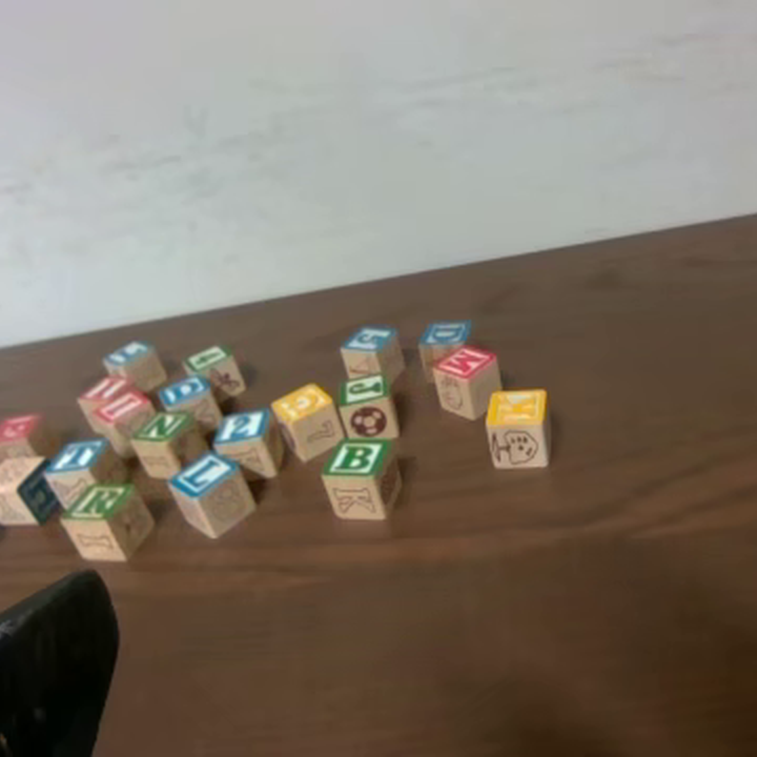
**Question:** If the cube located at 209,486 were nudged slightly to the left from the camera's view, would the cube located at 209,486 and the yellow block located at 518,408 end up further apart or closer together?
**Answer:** further apart

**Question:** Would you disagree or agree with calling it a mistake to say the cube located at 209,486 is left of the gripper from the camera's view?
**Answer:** disagree

